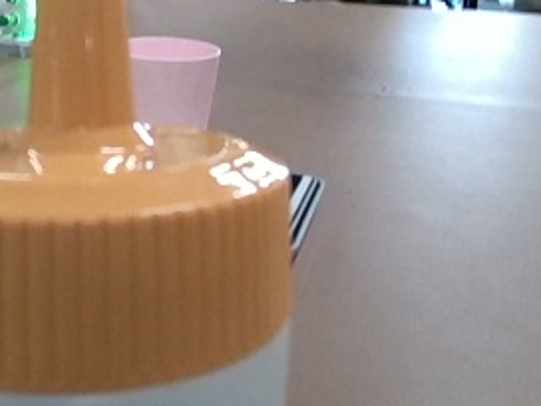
Pixel (239, 283) sits 8.4 cm from the camera.
The 3D distance between pixel (446, 213) and pixel (136, 397) comes to 53.9 cm.
From the viewpoint of this photo, pixel (454, 385) is 39.3 cm away.
